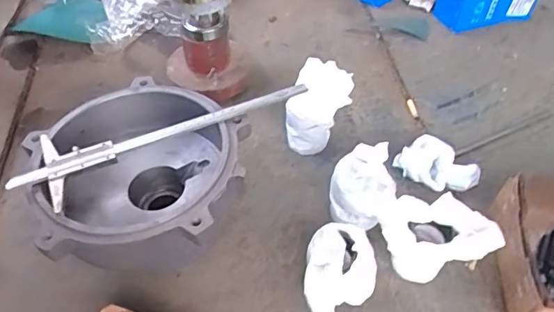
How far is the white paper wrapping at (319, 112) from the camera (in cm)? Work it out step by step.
Edge pixels: (337, 65), (289, 146)
Real span ~ 11.2 cm
Span in pixels = sqrt((337 - 289)**2 + (146 - 65)**2) = 94 px
Focal length ~ 490 px
Distance = focal length * real span / span in pixels = 490 * 11.2 / 94 = 58.4 cm
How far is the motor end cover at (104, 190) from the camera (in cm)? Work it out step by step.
Edge pixels: (30, 167), (244, 167)
Real span ~ 21.9 cm
Span in pixels = 244 - 30 = 214 px
Distance = focal length * real span / span in pixels = 490 * 21.9 / 214 = 50.1 cm
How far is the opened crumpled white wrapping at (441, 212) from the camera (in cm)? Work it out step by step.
Edge pixels: (393, 267), (496, 222)
Real span ~ 10.6 cm
Span in pixels = sqrt((496 - 393)**2 + (267 - 222)**2) = 112 px
Distance = focal length * real span / span in pixels = 490 * 10.6 / 112 = 46.4 cm
